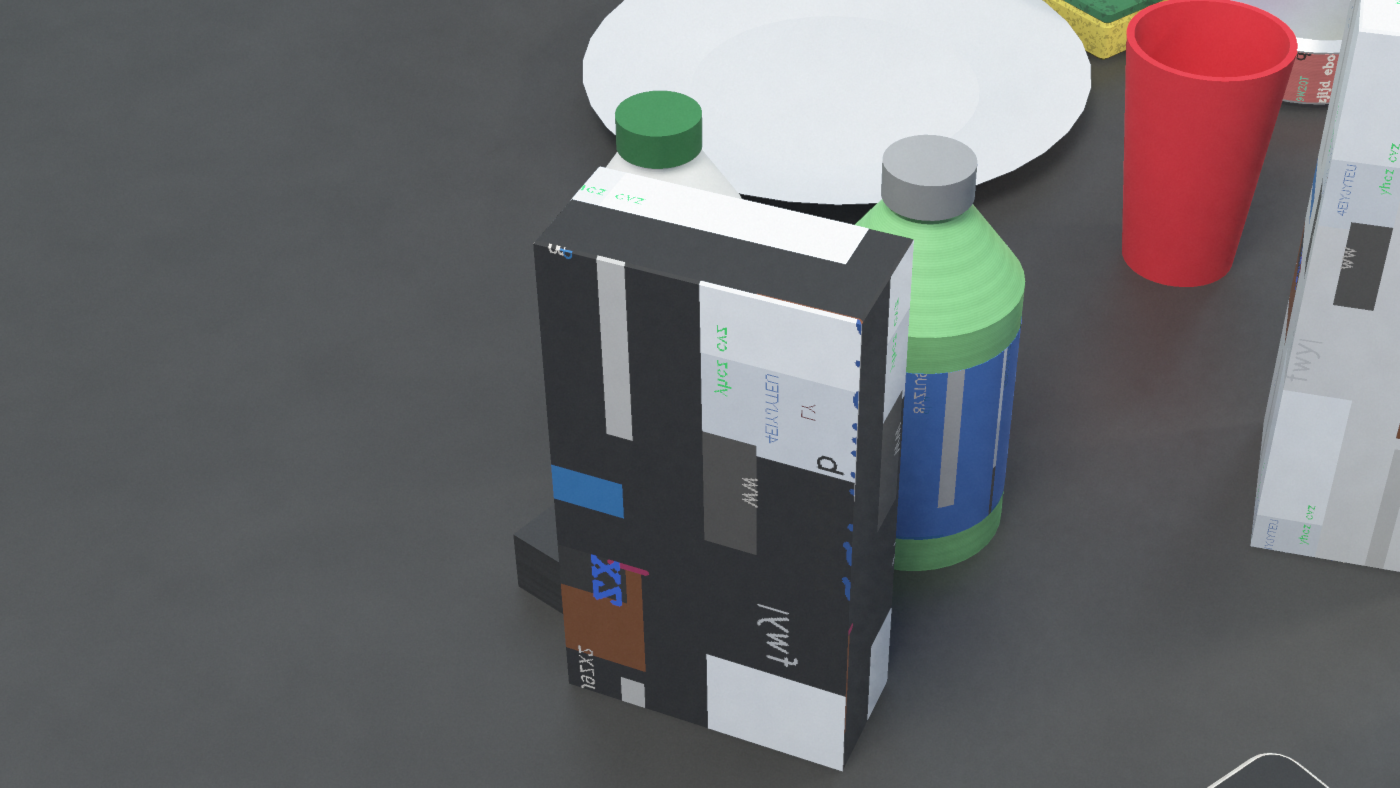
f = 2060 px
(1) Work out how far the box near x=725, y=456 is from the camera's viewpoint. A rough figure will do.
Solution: 0.59 metres
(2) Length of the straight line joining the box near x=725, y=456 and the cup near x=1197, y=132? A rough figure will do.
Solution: 0.30 metres
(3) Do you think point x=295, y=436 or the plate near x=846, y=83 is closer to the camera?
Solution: point x=295, y=436
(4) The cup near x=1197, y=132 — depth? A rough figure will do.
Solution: 0.79 metres
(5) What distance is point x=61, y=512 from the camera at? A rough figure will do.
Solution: 0.75 metres
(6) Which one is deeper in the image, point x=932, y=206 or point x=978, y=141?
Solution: point x=978, y=141
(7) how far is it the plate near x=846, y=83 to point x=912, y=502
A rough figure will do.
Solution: 0.32 metres
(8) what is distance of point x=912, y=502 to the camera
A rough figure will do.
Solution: 0.70 metres
